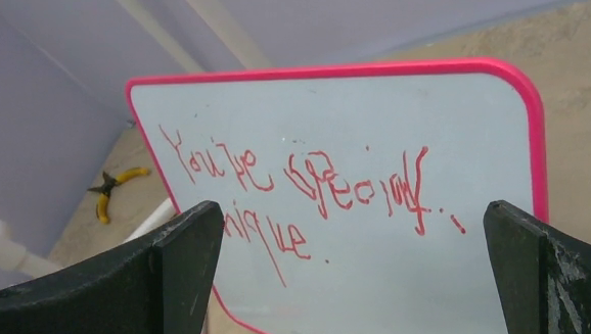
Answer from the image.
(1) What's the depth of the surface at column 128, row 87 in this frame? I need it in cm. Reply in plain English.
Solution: The estimated depth of the surface at column 128, row 87 from the camera is 40.3 cm.
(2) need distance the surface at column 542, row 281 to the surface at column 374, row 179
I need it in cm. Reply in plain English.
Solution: The distance of the surface at column 542, row 281 from the surface at column 374, row 179 is about 16.2 cm.
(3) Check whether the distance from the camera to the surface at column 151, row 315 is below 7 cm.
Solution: no
